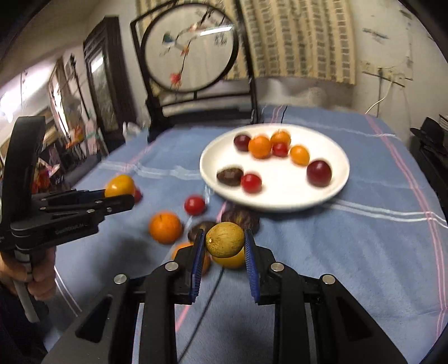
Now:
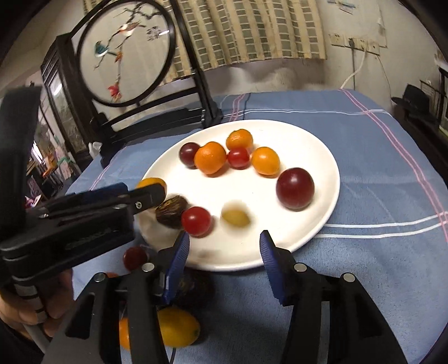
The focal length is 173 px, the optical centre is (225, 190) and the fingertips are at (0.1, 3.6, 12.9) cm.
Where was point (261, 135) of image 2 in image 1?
[296, 138]
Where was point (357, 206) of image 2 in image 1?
[360, 194]
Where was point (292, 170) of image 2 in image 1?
[318, 160]
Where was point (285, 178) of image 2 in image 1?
[313, 165]
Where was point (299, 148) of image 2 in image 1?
[324, 150]
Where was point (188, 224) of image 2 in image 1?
[246, 182]
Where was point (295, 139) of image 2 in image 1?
[322, 144]
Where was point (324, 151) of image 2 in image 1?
[341, 156]
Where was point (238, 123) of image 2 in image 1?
[280, 126]
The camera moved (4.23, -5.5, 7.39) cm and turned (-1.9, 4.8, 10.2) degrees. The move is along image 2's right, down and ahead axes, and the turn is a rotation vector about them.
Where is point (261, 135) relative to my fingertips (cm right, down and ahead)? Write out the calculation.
Match in image 1: (296, 138)
Lens distortion: too large to triangulate
Depth ≈ 27.0 cm
Right of the camera ≈ 6.0 cm
Down from the camera ≈ -9.0 cm
From the fingertips = (right, down, depth) - fingertips = (6.0, -9.0, 27.0) - (0.1, 3.6, 12.9) = (5.9, -12.6, 14.1) cm
If I closed now, would that point be between the fingertips? no
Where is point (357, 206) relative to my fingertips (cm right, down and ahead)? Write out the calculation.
Match in image 1: (360, 194)
Lens distortion: too large to triangulate
Depth ≈ 15.4 cm
Right of the camera ≈ 15.1 cm
Down from the camera ≈ 1.8 cm
From the fingertips = (right, down, depth) - fingertips = (15.1, 1.8, 15.4) - (0.1, 3.6, 12.9) = (15.0, -1.8, 2.5) cm
If I closed now, would that point be between the fingertips? no
